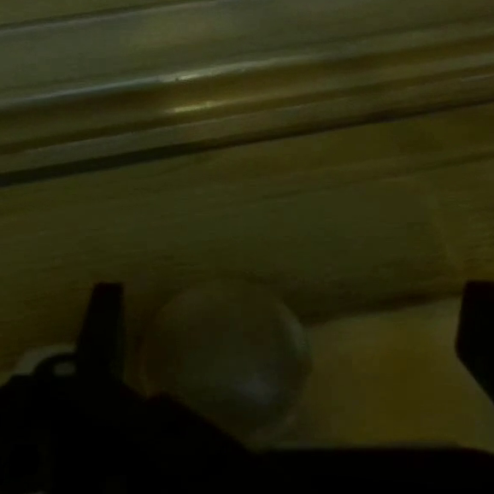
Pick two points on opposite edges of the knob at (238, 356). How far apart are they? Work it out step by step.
Actual size: about 4.3 cm
Edge pixels: (156, 311), (302, 391)
Size in pixels = sqrt((302 - 156)^2 + (391 - 311)^2) = 166 px
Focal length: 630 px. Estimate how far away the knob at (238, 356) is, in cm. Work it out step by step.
Distance = focal length * actual size / size in pixels = 630 * 4.3 / 166 = 16.3 cm
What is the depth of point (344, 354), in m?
0.179
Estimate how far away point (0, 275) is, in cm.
18.7
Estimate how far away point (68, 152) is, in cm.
20.5
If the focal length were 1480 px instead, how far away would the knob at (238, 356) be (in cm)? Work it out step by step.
Distance = focal length * actual size / size in pixels = 1480 * 4.3 / 166 = 38.3 cm
